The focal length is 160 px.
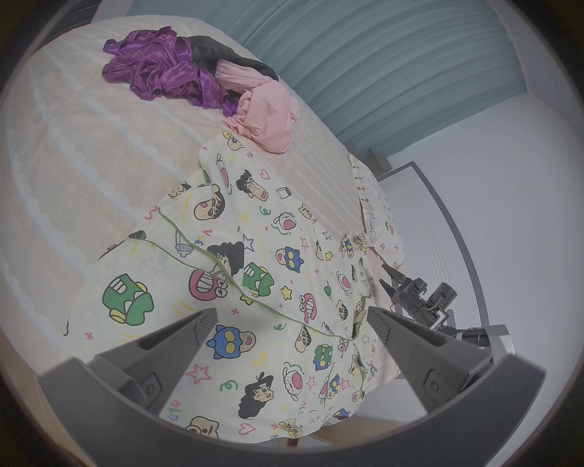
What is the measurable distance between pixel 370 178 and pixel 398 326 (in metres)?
1.000

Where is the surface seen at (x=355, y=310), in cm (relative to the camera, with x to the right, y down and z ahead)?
(16.4, 19.7, 35.8)

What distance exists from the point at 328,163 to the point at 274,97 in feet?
1.387

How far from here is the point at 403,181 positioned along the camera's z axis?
3.516ft

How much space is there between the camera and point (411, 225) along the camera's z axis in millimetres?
866

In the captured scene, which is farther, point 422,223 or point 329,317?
point 422,223

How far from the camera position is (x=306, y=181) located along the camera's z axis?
0.419m

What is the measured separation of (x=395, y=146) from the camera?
4.341ft

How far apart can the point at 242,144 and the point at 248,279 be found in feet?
0.762

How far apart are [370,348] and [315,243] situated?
12.67 inches

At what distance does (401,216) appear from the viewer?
0.949 meters

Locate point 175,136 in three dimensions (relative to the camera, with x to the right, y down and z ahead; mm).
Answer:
(-173, -146, 180)

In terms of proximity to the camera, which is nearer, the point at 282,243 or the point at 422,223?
the point at 282,243

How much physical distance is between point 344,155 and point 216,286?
1058mm

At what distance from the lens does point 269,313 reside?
197 millimetres

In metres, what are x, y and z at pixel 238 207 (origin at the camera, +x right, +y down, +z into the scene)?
(-0.077, -0.038, 0.226)

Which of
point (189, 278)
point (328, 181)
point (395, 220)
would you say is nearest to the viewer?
point (189, 278)

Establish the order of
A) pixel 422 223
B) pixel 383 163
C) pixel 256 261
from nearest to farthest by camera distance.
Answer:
pixel 256 261, pixel 422 223, pixel 383 163

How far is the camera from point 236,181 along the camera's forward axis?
234 millimetres

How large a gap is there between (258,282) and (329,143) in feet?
2.959

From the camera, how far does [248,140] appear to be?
29.7cm

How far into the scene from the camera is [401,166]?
1.191 metres

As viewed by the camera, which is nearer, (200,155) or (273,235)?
(200,155)
